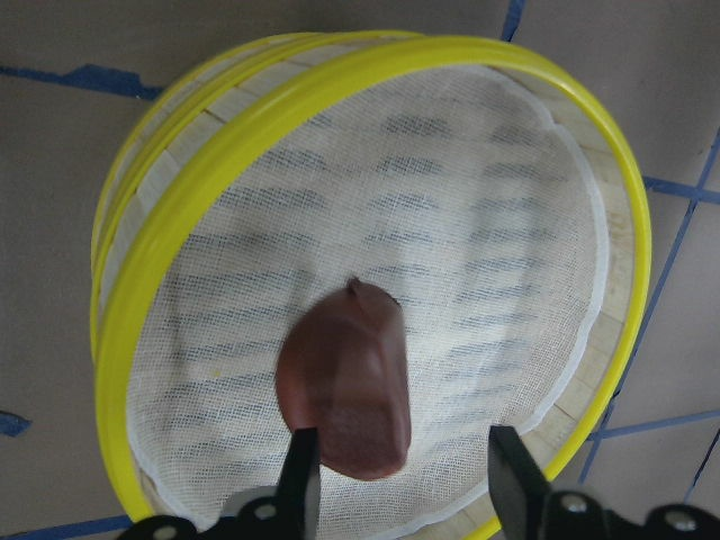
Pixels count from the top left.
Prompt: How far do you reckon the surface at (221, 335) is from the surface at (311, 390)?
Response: approx. 0.039 metres

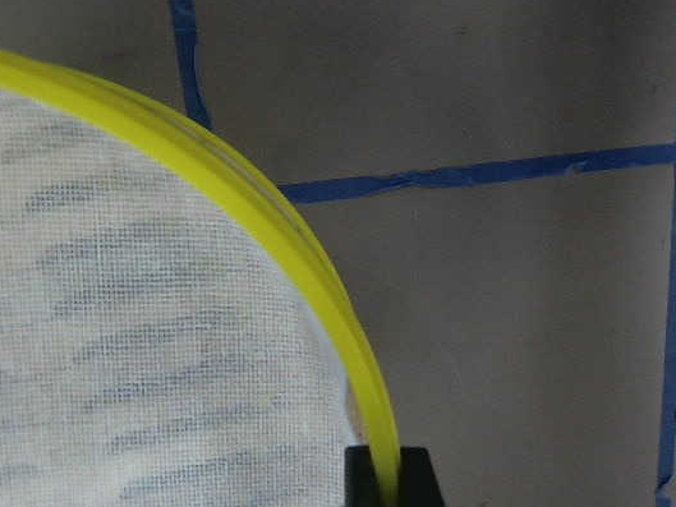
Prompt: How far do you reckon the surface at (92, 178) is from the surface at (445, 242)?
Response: approx. 0.184 metres

